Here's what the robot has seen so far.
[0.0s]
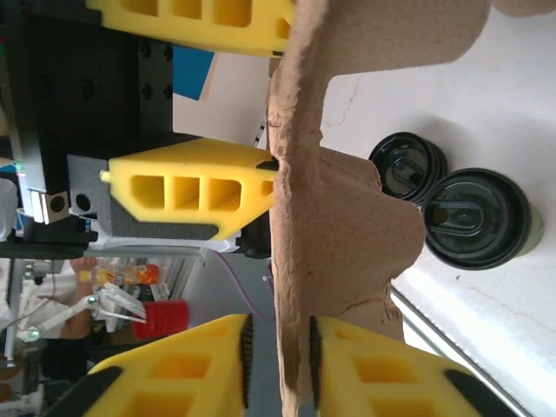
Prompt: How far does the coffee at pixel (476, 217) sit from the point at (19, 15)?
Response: About 30.7 cm

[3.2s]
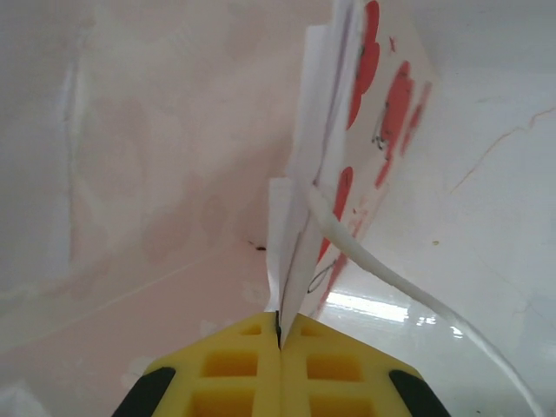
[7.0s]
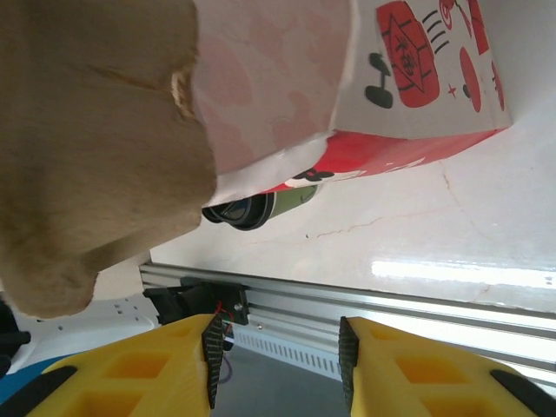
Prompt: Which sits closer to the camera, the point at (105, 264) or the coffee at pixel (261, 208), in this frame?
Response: The point at (105, 264)

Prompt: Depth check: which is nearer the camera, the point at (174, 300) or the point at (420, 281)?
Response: The point at (420, 281)

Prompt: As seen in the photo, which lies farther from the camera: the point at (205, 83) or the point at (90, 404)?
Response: The point at (205, 83)

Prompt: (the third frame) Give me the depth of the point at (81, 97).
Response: About 7.0 cm

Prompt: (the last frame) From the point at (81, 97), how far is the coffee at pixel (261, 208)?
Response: About 26.7 cm

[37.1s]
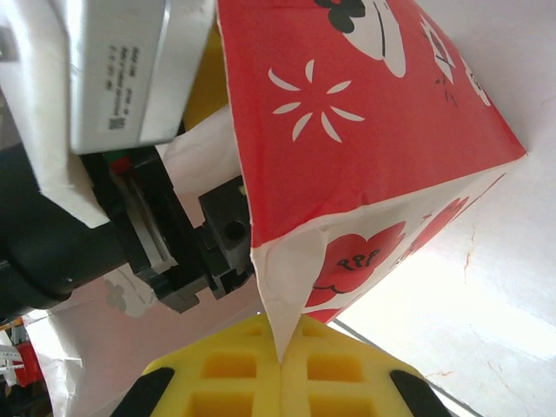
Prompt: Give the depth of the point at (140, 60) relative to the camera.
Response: About 6.0 cm

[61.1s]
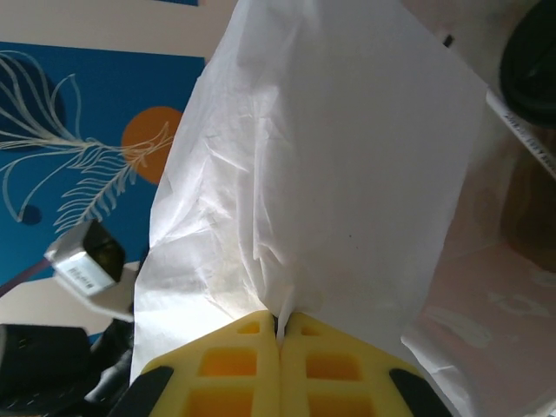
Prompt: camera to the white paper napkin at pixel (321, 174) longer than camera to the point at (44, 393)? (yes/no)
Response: No

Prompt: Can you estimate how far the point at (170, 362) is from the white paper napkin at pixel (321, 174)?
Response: About 6.6 cm

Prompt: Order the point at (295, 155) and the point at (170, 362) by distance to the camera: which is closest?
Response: The point at (170, 362)

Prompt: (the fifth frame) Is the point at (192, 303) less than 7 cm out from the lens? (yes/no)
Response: No

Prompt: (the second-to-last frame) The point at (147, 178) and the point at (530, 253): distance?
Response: About 26.9 cm

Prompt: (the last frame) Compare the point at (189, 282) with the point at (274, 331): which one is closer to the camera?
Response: The point at (274, 331)

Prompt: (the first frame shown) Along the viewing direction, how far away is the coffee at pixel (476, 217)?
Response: About 28.0 cm

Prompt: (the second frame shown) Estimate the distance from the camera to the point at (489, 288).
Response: About 29.9 cm

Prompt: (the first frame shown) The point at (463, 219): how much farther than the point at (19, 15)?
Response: About 19.9 cm

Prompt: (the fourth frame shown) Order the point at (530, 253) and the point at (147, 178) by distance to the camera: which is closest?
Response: The point at (147, 178)

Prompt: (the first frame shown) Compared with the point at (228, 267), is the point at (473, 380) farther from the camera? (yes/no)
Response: No

